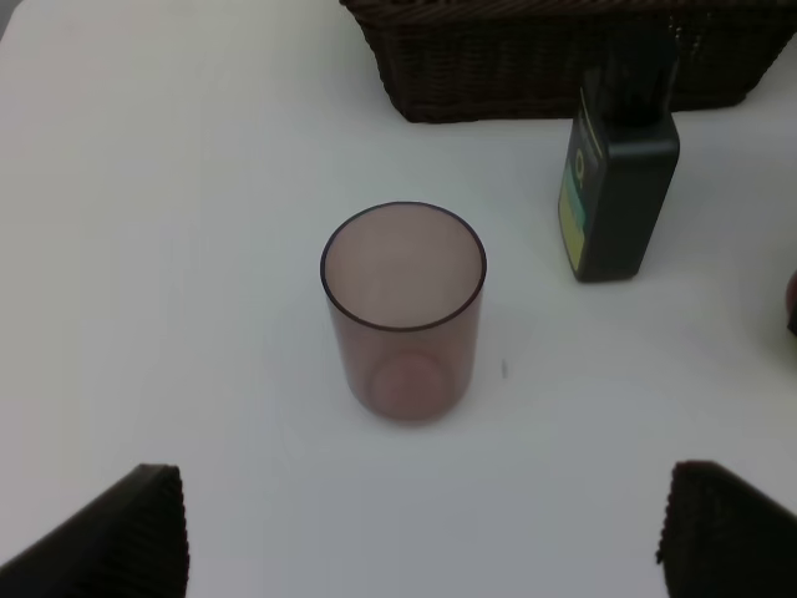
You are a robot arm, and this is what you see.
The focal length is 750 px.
- Tell me how to nudge the arm so it's aiming right at the dark bottle at (624, 150). (Unit: mm)
= right: 101 and up: 2
- on the wrist cam picture how far up or down is the dark basket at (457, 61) from where the fingers aim
(Unit: mm)
= up: 29
- What's the straight-line gap from fingertip to the mauve cup at (402, 264) in mm? Number only.
= 246
- How far forward is the dark bottle at (624, 150), measured from the fingertips along where the gripper points in mm? Number only.
= 254
- Where does the dark basket sit, left or right, with respect to the gripper?
= right
- What forward advance puts the fingertips level with the dark basket in mm? Number only.
= 395
